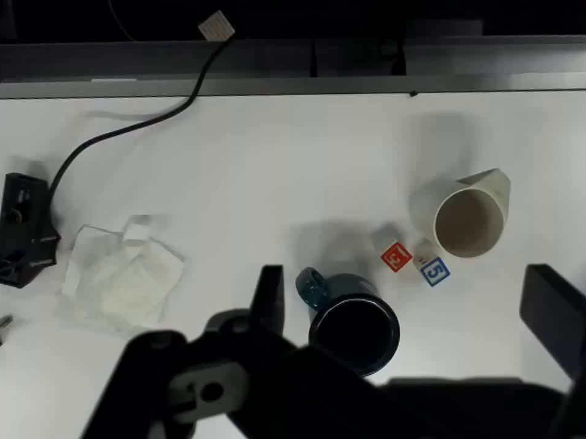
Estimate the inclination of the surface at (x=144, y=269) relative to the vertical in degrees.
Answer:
87
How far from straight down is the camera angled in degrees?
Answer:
11
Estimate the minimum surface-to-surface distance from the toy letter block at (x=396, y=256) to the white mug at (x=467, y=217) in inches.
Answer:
1.1
